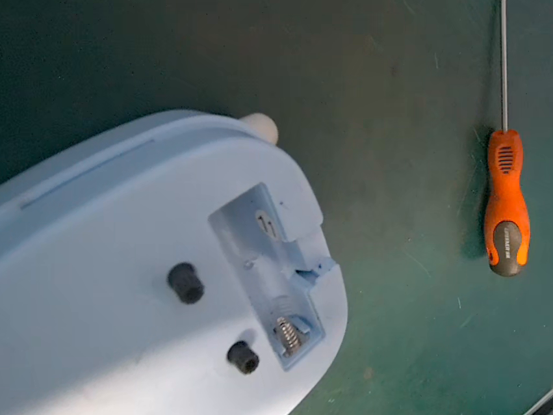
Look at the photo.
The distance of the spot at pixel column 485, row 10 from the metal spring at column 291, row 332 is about 16 cm.
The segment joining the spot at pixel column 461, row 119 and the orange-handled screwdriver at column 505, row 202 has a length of 5 cm.
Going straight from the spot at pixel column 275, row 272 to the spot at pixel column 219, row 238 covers 2 cm.
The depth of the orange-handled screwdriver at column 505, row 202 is 22 cm.
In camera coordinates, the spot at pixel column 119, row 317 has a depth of 11 cm.
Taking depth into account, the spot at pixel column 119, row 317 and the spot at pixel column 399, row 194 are 13 cm apart.
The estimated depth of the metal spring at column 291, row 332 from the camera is 14 cm.
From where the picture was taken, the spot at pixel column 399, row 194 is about 20 cm away.
